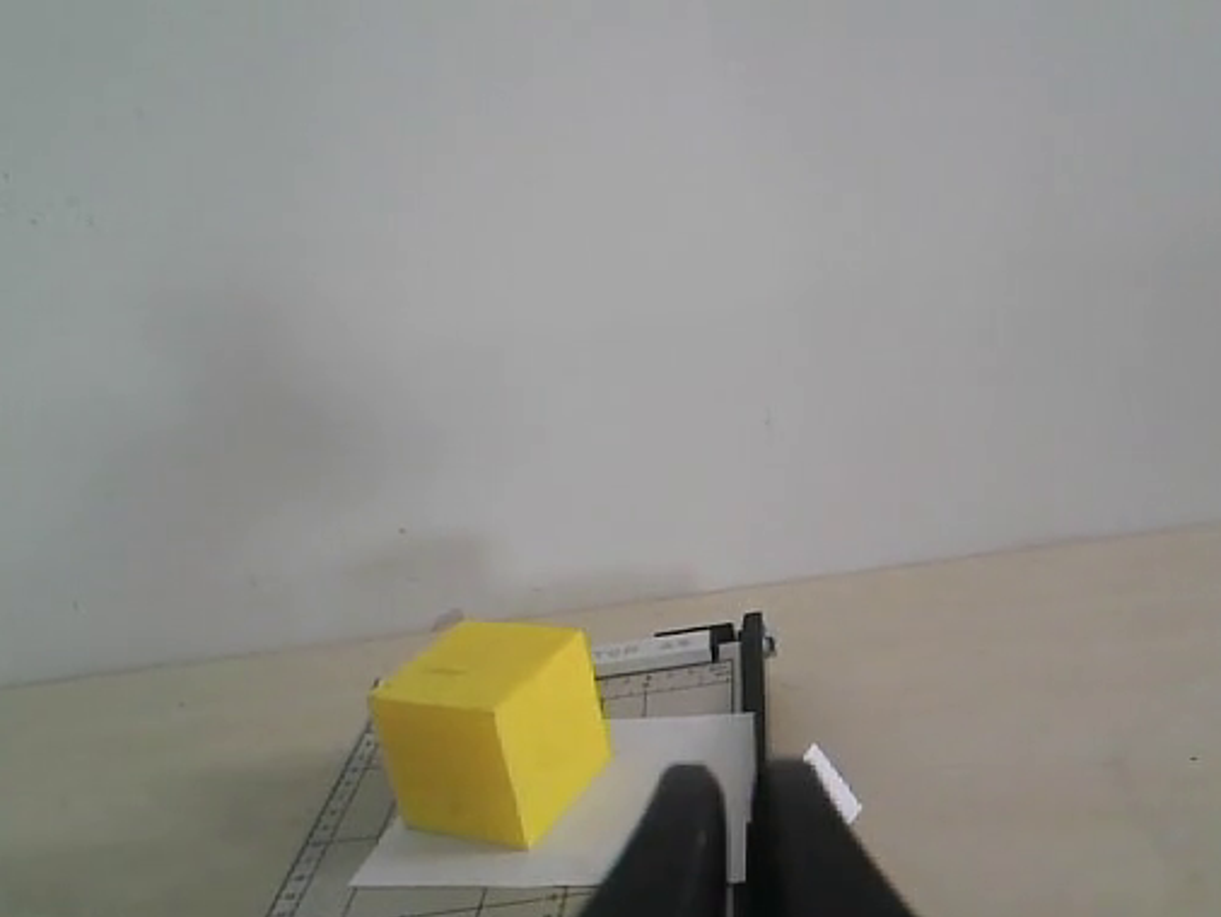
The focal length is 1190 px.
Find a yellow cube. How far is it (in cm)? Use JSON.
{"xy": [491, 722], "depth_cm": 42.5}
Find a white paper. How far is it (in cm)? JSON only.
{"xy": [582, 845], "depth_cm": 44.5}
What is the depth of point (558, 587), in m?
0.71
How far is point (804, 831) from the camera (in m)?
0.10
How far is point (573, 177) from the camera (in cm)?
60.5
